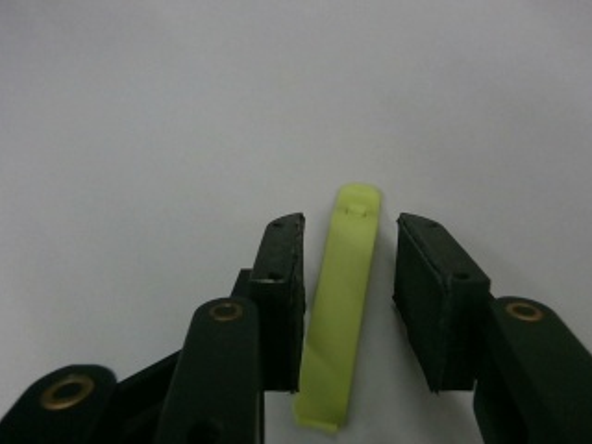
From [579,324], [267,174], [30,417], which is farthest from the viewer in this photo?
[267,174]

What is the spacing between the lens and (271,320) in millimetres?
73

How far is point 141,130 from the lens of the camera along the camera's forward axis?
14.2 cm

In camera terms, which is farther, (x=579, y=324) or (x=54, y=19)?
(x=54, y=19)

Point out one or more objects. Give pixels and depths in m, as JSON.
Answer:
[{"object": "white desk", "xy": [111, 111], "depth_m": 0.147}, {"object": "yellow-green strip", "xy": [339, 306], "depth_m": 0.104}]

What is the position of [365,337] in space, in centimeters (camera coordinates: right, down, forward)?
(1.9, 3.1, 10.8)

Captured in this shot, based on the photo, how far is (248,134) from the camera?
136 millimetres

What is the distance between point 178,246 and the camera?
12.5cm

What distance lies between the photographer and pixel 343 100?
0.448 feet

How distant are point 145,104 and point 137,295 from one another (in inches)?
2.71

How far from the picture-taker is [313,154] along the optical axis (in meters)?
0.131

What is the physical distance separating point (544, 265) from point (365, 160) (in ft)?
0.198

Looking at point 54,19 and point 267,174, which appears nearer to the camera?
point 267,174

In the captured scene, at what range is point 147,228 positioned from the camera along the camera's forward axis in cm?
12.8

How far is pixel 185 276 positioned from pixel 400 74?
3.85 inches

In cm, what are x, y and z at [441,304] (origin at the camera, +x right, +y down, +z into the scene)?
(2.6, 1.5, 7.1)

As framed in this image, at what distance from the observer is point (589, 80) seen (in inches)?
5.05

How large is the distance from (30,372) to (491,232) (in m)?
0.137
